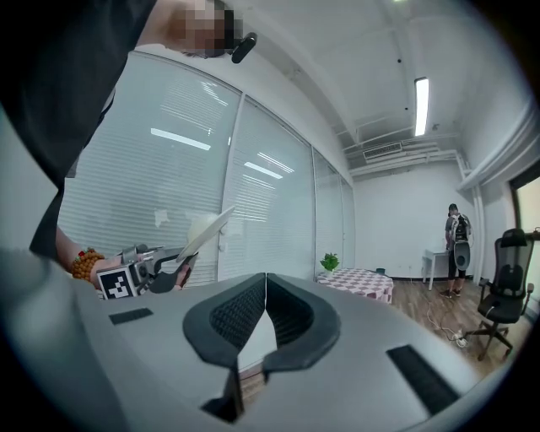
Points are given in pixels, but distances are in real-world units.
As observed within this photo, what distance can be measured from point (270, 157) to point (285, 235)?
68.4cm

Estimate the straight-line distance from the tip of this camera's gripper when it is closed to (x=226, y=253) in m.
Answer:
0.680

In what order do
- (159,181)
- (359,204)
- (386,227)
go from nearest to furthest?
(159,181) < (386,227) < (359,204)

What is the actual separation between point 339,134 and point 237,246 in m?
2.972

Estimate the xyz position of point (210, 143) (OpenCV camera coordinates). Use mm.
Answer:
(-370, -444, 687)

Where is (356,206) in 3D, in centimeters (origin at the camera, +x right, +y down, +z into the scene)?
(218.3, -21.0, 287.2)

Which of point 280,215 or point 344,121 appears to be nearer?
point 280,215

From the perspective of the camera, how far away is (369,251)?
8.395ft

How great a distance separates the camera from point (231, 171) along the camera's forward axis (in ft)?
2.529

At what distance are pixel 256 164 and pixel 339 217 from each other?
1733 millimetres

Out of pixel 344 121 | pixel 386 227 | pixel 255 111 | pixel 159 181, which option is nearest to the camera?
pixel 159 181

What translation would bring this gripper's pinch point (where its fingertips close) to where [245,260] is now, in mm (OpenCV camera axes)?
(-152, 246, 692)

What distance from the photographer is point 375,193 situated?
2610 millimetres

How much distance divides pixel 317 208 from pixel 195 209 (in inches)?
51.99

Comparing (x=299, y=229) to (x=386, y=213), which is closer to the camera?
(x=299, y=229)

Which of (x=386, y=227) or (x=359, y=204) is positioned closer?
(x=386, y=227)

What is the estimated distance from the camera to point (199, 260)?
0.610 meters

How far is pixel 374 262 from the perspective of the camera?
2.448 metres

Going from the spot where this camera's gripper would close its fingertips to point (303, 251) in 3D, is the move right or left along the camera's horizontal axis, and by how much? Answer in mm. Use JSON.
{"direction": "right", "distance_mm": 337}

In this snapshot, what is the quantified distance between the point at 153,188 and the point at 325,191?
1837mm

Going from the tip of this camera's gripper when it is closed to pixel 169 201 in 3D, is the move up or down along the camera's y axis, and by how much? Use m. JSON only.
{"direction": "up", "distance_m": 0.119}

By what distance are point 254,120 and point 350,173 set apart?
2834mm

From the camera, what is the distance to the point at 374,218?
101.00 inches

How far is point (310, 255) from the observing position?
1.309 m

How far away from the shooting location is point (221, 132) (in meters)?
0.736

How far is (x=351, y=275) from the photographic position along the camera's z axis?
1.235 m

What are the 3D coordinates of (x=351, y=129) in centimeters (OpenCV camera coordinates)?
(166.8, -175.1, 207.4)
